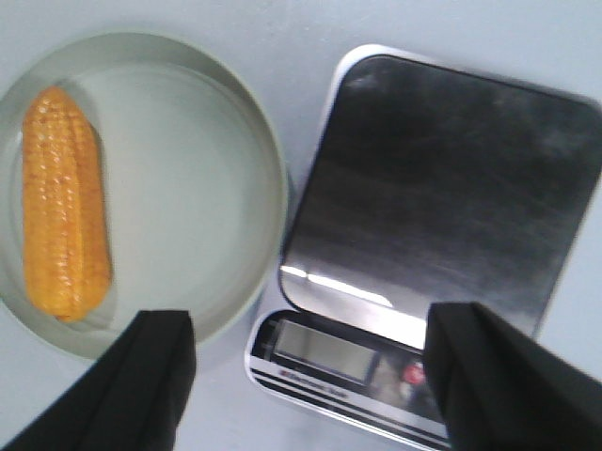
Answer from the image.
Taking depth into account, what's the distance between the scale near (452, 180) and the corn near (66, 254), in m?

0.214 meters

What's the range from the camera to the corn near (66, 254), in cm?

26.2 centimeters

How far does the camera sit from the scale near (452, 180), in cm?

23.5 centimeters

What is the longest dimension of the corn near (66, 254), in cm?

13.3 centimeters

